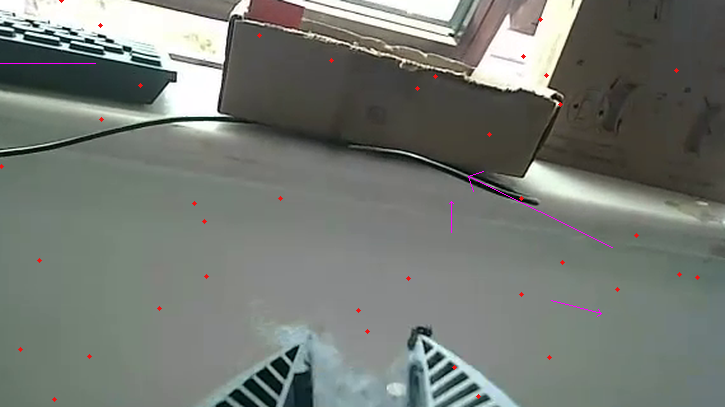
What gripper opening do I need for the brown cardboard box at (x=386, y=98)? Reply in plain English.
49 mm, roughly.
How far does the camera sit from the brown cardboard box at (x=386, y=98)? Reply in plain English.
Somewhere near 309 mm.
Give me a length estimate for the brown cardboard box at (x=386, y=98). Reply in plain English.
I make the brown cardboard box at (x=386, y=98) about 183 mm.
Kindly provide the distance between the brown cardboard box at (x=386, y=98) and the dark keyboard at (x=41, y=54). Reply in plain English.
Approximately 170 mm.
